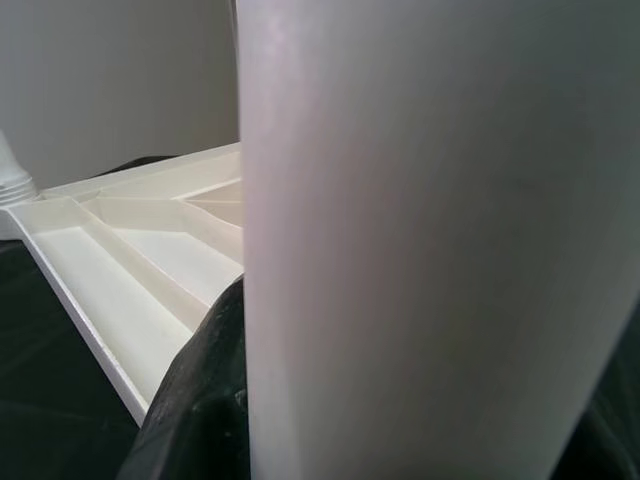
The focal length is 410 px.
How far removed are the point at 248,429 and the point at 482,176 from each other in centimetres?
5.0

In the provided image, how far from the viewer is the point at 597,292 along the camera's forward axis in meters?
0.062

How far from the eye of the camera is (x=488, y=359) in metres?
0.059

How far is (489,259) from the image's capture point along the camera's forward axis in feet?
0.178

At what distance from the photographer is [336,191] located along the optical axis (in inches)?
2.13

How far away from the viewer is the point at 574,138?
48 mm

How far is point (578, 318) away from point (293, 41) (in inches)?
2.24

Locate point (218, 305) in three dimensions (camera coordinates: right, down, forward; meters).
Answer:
(-0.019, 0.013, 0.076)

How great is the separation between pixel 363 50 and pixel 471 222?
25mm

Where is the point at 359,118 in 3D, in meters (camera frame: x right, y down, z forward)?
(0.005, -0.015, 0.050)

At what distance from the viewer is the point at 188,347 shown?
0.071 metres

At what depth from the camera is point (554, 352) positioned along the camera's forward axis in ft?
0.199

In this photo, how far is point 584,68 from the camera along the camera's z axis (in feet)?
0.145

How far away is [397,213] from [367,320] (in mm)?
16

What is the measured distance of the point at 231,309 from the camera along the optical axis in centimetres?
7.1

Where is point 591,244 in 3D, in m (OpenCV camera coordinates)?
(0.039, 0.001, 0.057)

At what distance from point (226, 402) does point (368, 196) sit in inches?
1.46
